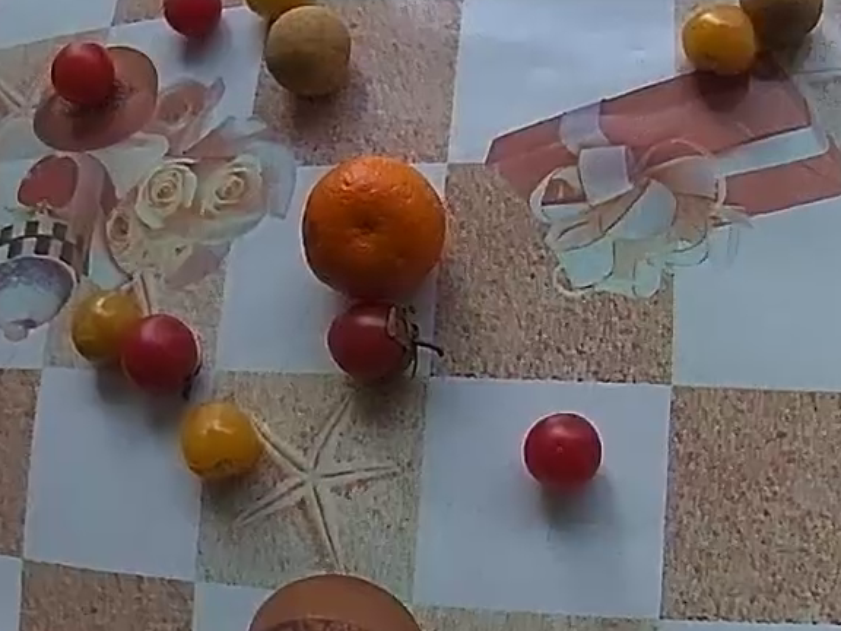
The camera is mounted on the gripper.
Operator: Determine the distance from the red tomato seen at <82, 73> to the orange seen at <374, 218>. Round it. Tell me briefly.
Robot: Estimated: 5 inches.
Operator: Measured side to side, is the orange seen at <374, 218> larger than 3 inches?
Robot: nope
